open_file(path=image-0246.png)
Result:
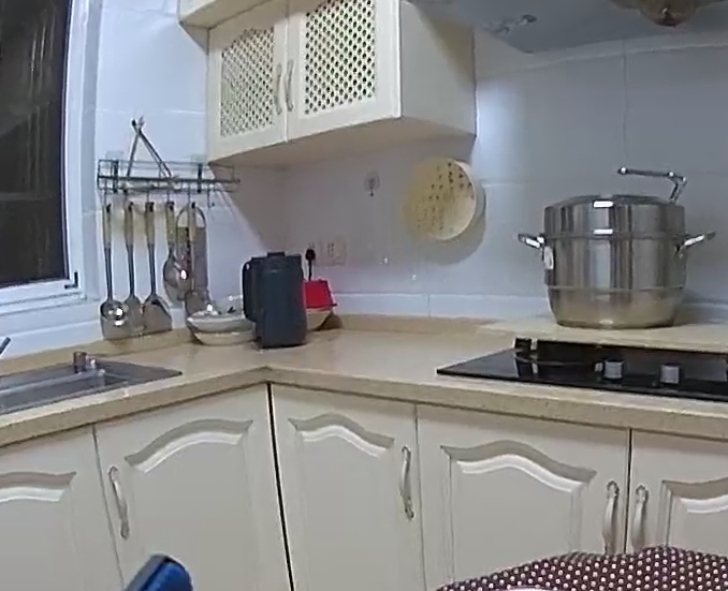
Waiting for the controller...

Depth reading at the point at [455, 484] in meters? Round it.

1.1 m.

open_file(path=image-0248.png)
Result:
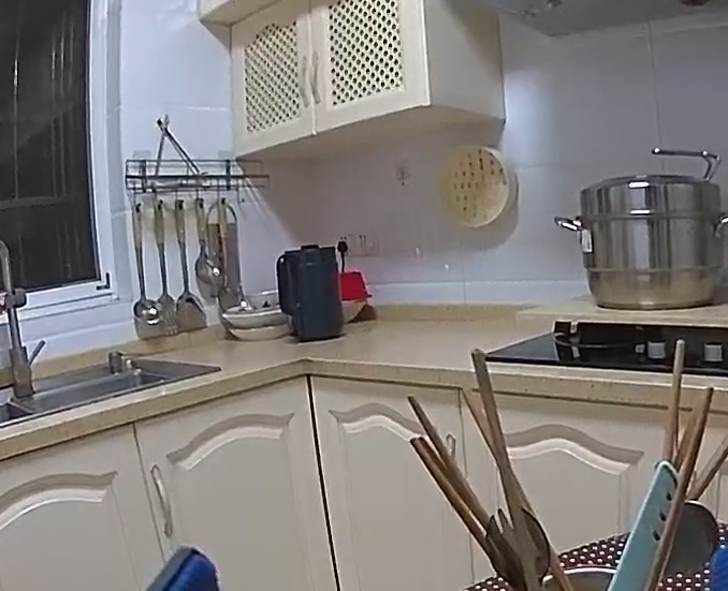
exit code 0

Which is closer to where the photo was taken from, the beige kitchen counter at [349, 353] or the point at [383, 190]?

The beige kitchen counter at [349, 353].

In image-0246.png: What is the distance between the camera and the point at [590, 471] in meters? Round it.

0.9 m.

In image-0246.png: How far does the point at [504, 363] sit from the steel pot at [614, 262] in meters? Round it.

0.3 m.

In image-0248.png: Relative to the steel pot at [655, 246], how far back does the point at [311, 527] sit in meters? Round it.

0.3 m.

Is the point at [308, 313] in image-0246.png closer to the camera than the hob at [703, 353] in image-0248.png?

No.

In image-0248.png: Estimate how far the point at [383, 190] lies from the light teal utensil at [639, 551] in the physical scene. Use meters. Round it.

1.7 m.

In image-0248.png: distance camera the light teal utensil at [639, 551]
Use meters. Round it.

0.3 m.

